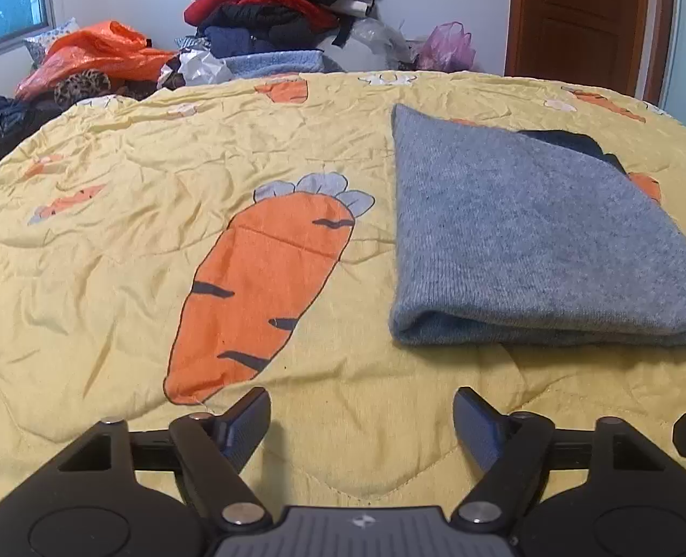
Q: Find the depth of the wooden door seen at <588, 10>.
A: 167.1 centimetres
Q: From the camera's point of view, is point <263, 475> or point <263, 230> farther away?
A: Point <263, 230>
Q: Tell me the distance from the camera to the yellow carrot-print bedspread seen at <151, 199>.
A: 32.7 centimetres
Q: Distance of point <352, 18> from camera < 80 centimetres?
A: No
Q: So how far away from us is the grey knit garment seen at <534, 242> in this picture?
A: 19.4 centimetres
Q: Could you estimate how far point <255, 384> is from the camera?
A: 17.9 centimetres
Q: What depth does the camera see point <103, 287> at?
A: 23.8 centimetres
Q: Roughly how far is the yellow carrot-print bedspread seen at <151, 199> from the wooden door seen at <588, 10> in the actual scene?
A: 261.0 centimetres
